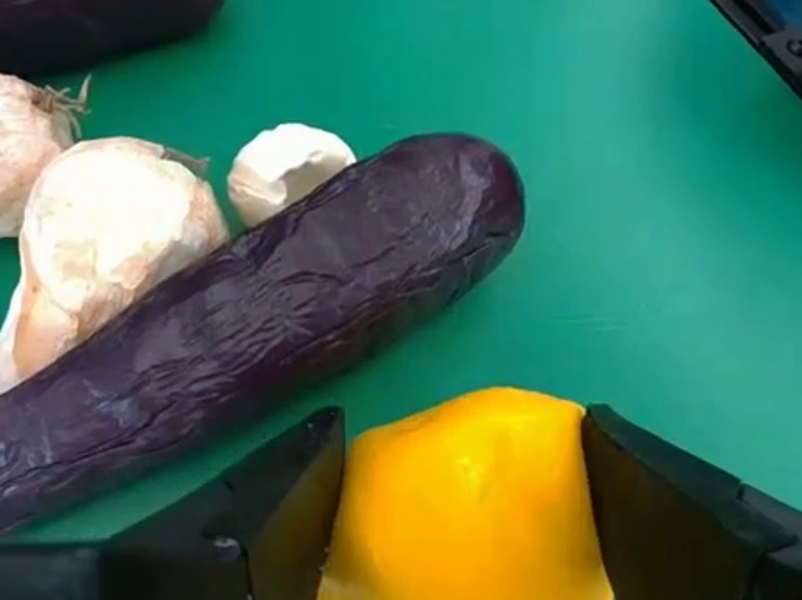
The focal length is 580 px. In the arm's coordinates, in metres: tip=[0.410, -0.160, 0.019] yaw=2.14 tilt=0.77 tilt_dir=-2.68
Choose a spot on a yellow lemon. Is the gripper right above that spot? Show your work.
Yellow lemon: pixel (459, 505)
Going straight down, the gripper lands at: (465, 423)
Gap right in the image: about -0.004 m
Gap up in the image: about -0.016 m
Image right, in the arm's axes = (cos(yaw), sin(yaw)) = (cos(2.14), sin(2.14)) = (-0.539, 0.842)
Image up, in the arm's axes = (-sin(yaw), cos(yaw)) = (-0.842, -0.539)
Move = gap right * image right + gap up * image up = -0.004 * (-0.539, 0.842) + (-0.016) * (-0.842, -0.539) = (0.016, 0.005) m
New position = tip + move = (0.410, -0.160) + (0.016, 0.005) = (0.426, -0.155) m
Length of the move = sqrt(0.016^2 + 0.005^2) = 0.017 m
Lined up (within 0.02 m)? 0.017 < 0.02, so yes
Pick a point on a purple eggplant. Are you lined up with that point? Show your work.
Purple eggplant: pixel (223, 328)
Going straight down, the gripper lands at: (465, 423)
Gap right in the image: about -0.048 m
Gap up in the image: about 0.019 m
Image right, in the arm's axes = (cos(yaw), sin(yaw)) = (cos(2.14), sin(2.14)) = (-0.539, 0.842)
Image up, in the arm's axes = (-sin(yaw), cos(yaw)) = (-0.842, -0.539)
Move = gap right * image right + gap up * image up = -0.048 * (-0.539, 0.842) + 0.019 * (-0.842, -0.539) = (0.010, -0.051) m
New position = tip + move = (0.410, -0.160) + (0.010, -0.051) = (0.420, -0.211) m
Length of the move = sqrt(0.010^2 + (-0.051)^2) = 0.052 m
Lined up (within 0.02 m)? 0.052 >= 0.02, so no
